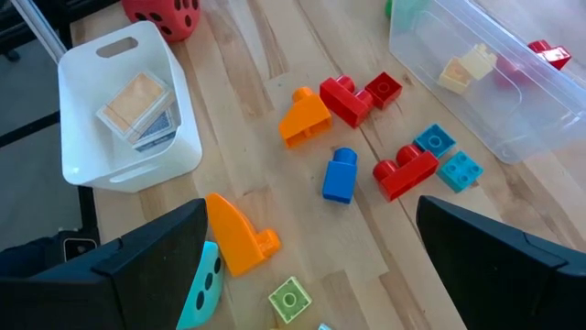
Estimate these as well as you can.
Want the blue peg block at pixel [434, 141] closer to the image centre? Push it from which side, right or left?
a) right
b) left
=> a) right
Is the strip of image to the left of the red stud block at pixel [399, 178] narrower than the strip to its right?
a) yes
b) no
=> b) no
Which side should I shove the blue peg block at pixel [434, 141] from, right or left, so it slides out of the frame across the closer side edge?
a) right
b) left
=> b) left
